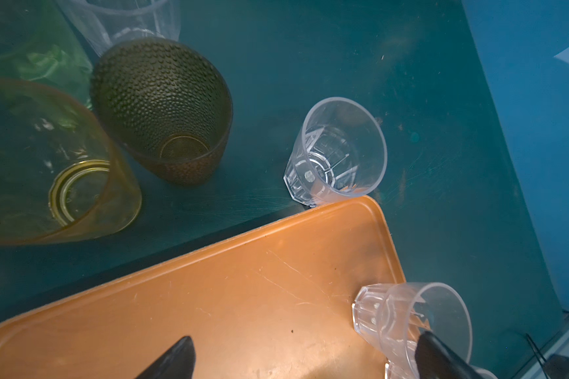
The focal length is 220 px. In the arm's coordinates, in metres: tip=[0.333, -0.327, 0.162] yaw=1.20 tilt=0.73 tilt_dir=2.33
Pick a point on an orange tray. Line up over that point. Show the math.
Orange tray: pixel (260, 293)
Spot straight below the gripper: (253, 295)
Gap right in the image ≈ 0.007 m
Gap up in the image ≈ 0.002 m
Image right, in the arm's axes = (cos(yaw), sin(yaw)) = (cos(1.20), sin(1.20)) = (0.362, 0.932)
Image up, in the arm's axes = (-sin(yaw), cos(yaw)) = (-0.932, 0.362)
Move = gap right · image right + gap up · image up = 0.007 · (0.362, 0.932) + 0.002 · (-0.932, 0.362) = (0.001, 0.007) m
Goal = tip + move = (0.333, -0.327) + (0.001, 0.007) = (0.334, -0.320) m
Distance to move = √(0.001² + 0.007²) = 0.007 m
Already lined up (within 0.02 m)? 0.007 < 0.02, so yes
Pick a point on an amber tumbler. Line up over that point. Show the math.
Amber tumbler: pixel (67, 193)
Spot straight below the gripper: (253, 295)
Gap right in the image ≈ -0.158 m
Gap up in the image ≈ 0.088 m
Image right, in the arm's axes = (cos(yaw), sin(yaw)) = (cos(1.20), sin(1.20)) = (0.362, 0.932)
Image up, in the arm's axes = (-sin(yaw), cos(yaw)) = (-0.932, 0.362)
Move = gap right · image right + gap up · image up = -0.158 · (0.362, 0.932) + 0.088 · (-0.932, 0.362) = (-0.139, -0.115) m
Goal = tip + move = (0.333, -0.327) + (-0.139, -0.115) = (0.194, -0.442) m
Distance to move = √((-0.139)² + (-0.115)²) = 0.180 m
Already lined up (within 0.02 m)? 0.180 ≥ 0.02, so no
